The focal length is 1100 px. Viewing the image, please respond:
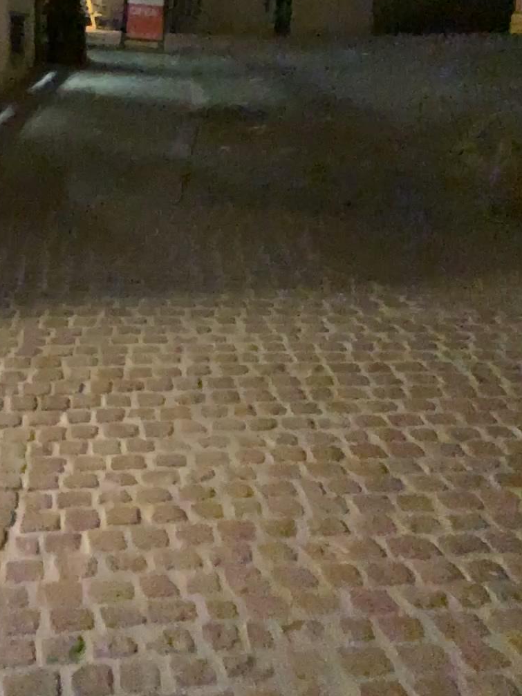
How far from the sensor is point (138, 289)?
4444 millimetres

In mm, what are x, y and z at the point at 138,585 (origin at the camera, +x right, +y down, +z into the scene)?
(-267, 509, 2443)

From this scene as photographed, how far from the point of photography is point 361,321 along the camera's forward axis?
166 inches

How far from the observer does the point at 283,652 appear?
7.31 feet

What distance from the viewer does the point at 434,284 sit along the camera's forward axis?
469cm

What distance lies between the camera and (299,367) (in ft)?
12.3

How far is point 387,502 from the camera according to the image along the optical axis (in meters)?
2.86

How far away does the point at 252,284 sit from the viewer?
457 centimetres

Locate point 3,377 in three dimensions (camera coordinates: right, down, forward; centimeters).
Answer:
(-84, 10, 358)

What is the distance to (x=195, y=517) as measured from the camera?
9.03 feet

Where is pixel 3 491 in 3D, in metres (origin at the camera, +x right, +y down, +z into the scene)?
(-0.66, 0.37, 2.85)

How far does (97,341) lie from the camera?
3.92 m

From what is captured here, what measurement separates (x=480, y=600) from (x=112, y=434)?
1.21m
